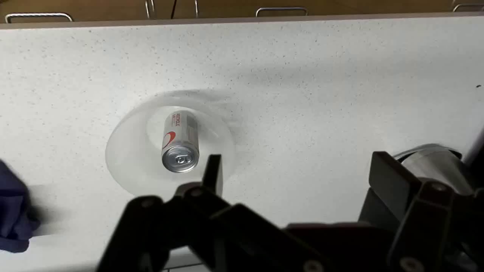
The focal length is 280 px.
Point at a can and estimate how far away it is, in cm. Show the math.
Location: (181, 138)
Endpoints: (162, 141), (198, 141)
Size in pixels = 198 - 162 = 36 px
Physical size ≈ 5.3 cm
Distance = focal length * physical size / size in pixels = 280 * 5.3 / 36 = 41.2 cm
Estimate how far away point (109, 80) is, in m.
0.437
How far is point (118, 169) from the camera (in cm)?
44.0
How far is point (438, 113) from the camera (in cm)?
59.4
